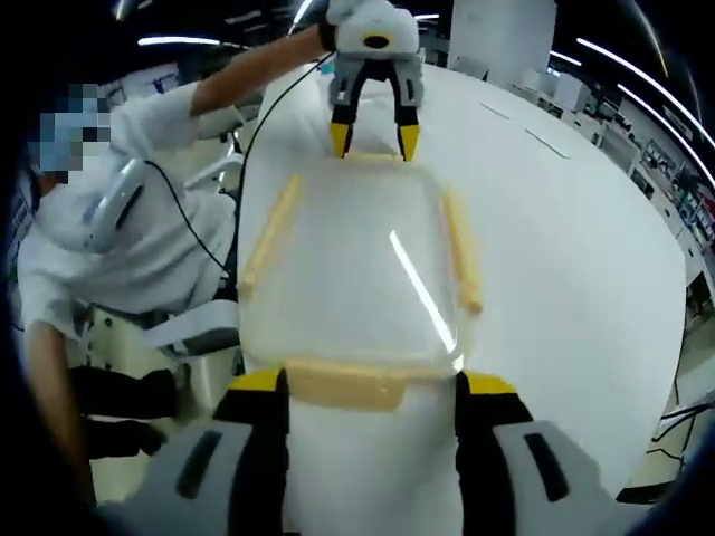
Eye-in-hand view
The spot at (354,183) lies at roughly 21.8 centimetres from the camera.
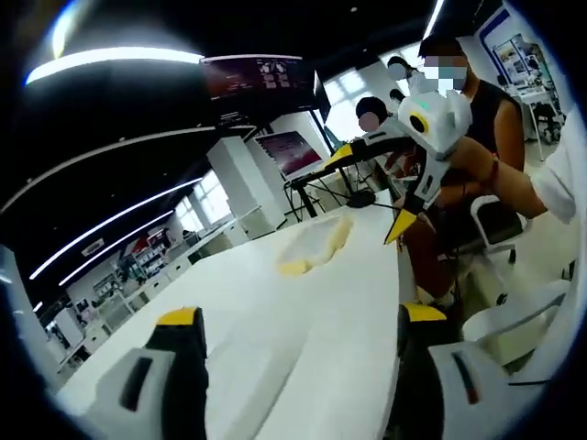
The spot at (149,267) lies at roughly 406.8 centimetres from the camera.
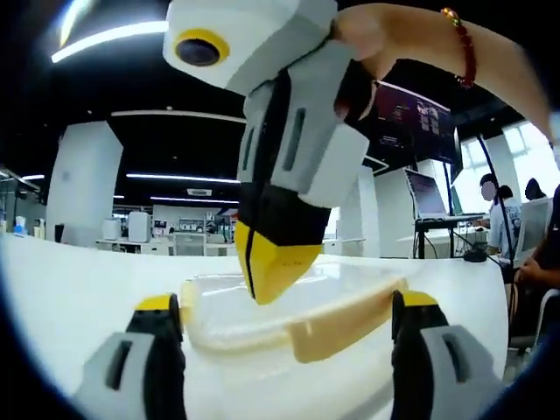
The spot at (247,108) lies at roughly 10.3 centimetres from the camera.
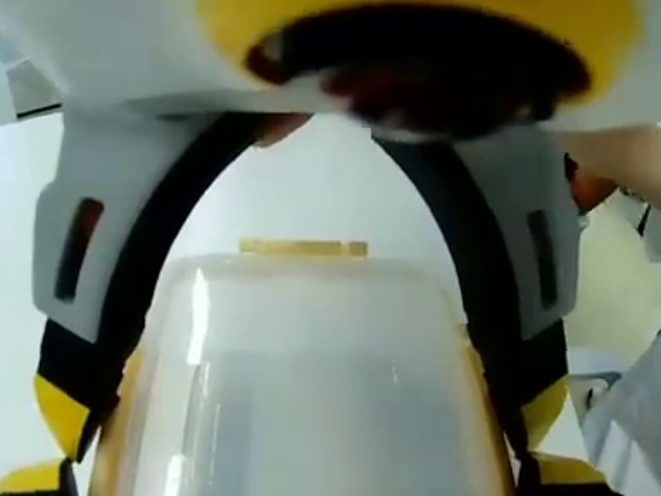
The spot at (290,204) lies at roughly 33.6 centimetres from the camera.
